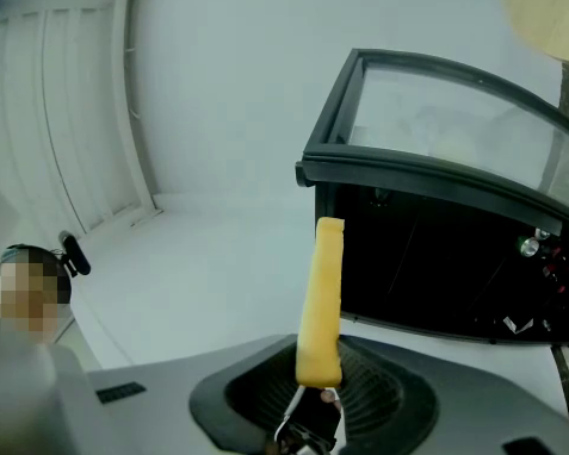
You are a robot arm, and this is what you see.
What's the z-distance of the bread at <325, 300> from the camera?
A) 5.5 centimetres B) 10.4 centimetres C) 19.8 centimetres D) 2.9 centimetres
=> B
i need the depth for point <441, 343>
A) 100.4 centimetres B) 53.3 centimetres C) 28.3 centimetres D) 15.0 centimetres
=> C
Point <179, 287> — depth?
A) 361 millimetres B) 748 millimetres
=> B
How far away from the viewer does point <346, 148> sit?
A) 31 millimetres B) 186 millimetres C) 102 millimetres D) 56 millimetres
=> B
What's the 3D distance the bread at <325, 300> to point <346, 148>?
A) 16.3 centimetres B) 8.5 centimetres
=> A
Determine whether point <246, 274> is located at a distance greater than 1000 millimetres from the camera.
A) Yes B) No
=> B
